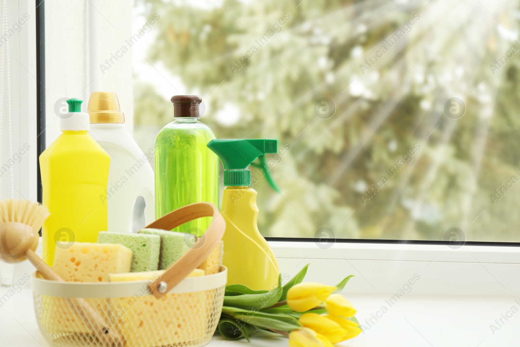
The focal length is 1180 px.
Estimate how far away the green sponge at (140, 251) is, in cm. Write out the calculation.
Opposite edges: (97, 241), (160, 245)
Real size ~ 8.6 cm
Size in pixels = sqrt((160 - 97)**2 + (245 - 241)**2) = 63 px
Depth = focal length * real size / size in pixels = 1180 * 8.6 / 63 = 161.1 cm
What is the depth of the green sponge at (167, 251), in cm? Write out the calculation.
Opposite edges: (139, 232), (195, 240)
Real size ~ 7.8 cm
Size in pixels = sqrt((195 - 139)**2 + (240 - 232)**2) = 57 px
Depth = focal length * real size / size in pixels = 1180 * 7.8 / 57 = 161.5 cm
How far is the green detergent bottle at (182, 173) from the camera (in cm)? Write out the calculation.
Opposite edges: (187, 95), (186, 233)
Real size ~ 20.5 cm
Size in pixels = sqrt((187 - 186)**2 + (233 - 95)**2) = 138 px
Depth = focal length * real size / size in pixels = 1180 * 20.5 / 138 = 175.3 cm
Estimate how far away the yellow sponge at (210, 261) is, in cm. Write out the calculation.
Opposite edges: (222, 241), (199, 268)
Real size ~ 4.8 cm
Size in pixels = sqrt((222 - 199)**2 + (268 - 241)**2) = 35 px
Depth = focal length * real size / size in pixels = 1180 * 4.8 / 35 = 161.8 cm
